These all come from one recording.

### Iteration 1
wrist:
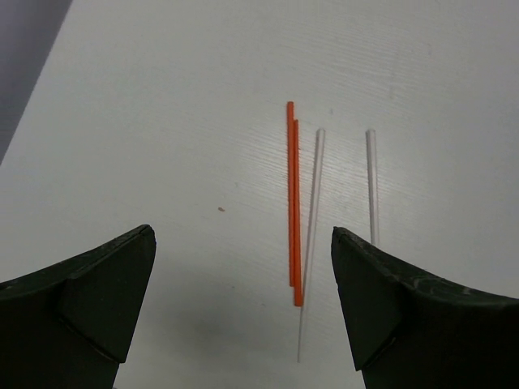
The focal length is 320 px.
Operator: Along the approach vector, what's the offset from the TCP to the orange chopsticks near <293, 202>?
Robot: Approx. 11.8 cm.
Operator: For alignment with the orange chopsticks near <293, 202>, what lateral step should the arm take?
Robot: 4.4 cm right.

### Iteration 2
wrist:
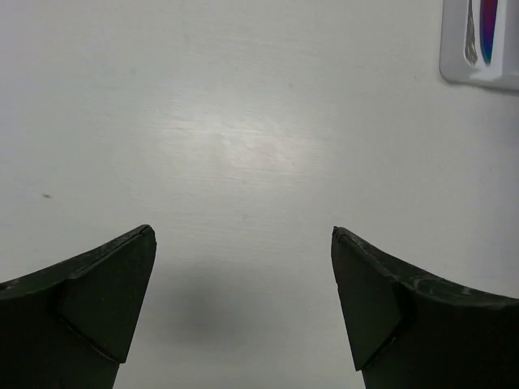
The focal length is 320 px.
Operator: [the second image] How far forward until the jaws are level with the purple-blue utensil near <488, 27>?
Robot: Approx. 30.5 cm.
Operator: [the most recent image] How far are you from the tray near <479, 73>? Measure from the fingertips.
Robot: Approx. 37.2 cm.
